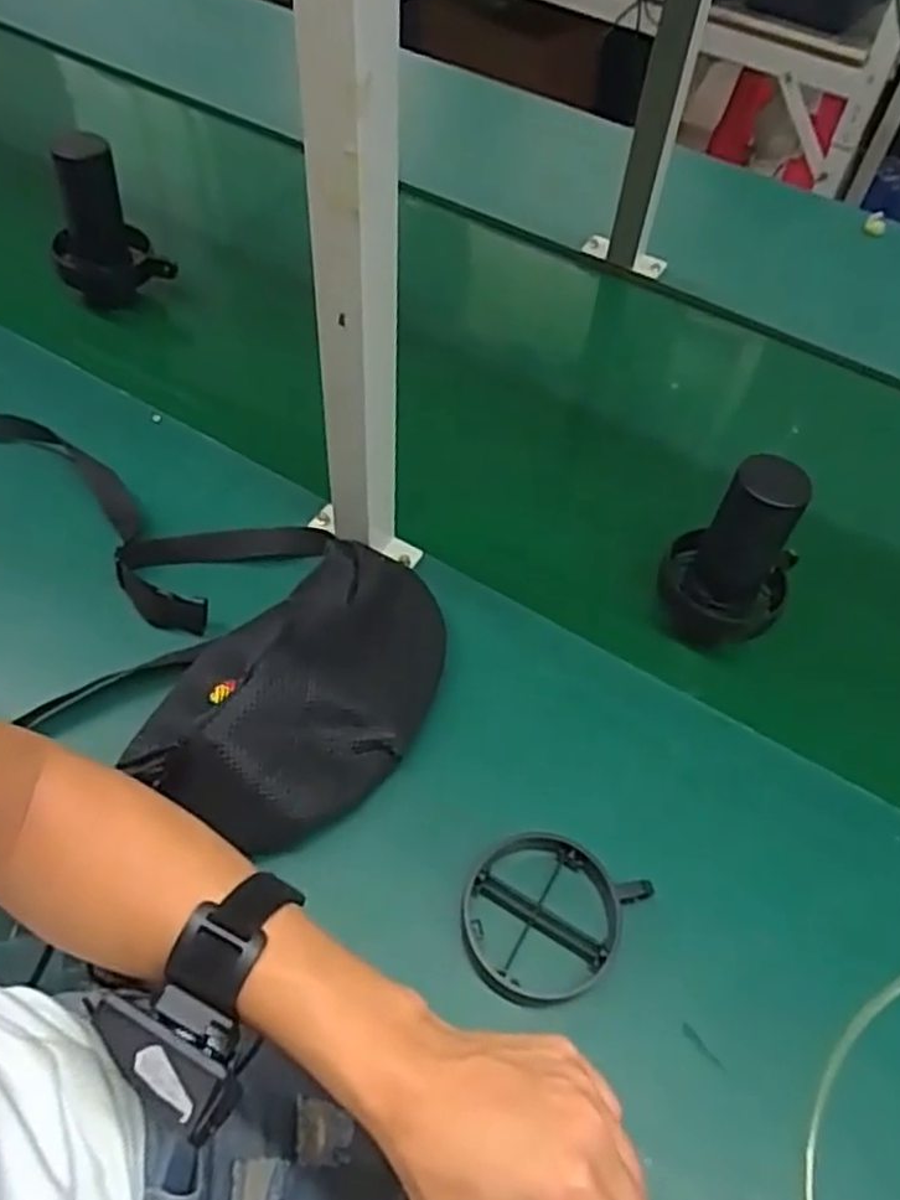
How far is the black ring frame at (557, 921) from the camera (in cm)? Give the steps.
Edges: (583, 848), (492, 992)
Real size ≈ 10.9 cm
Size in pixels = sqrt((583 - 492)^2 + (992 - 848)^2) = 170 px
Focal length ≈ 840 px
Depth = focal length * real size / size in pixels = 840 * 10.9 / 170 = 53.9 cm
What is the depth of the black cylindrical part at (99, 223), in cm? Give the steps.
Edges: (51, 144), (137, 296)
Real size ≈ 17.5 cm
Size in pixels = sqrt((137 - 51)^2 + (296 - 144)^2) = 175 px
Depth = focal length * real size / size in pixels = 840 * 17.5 / 175 = 84.0 cm
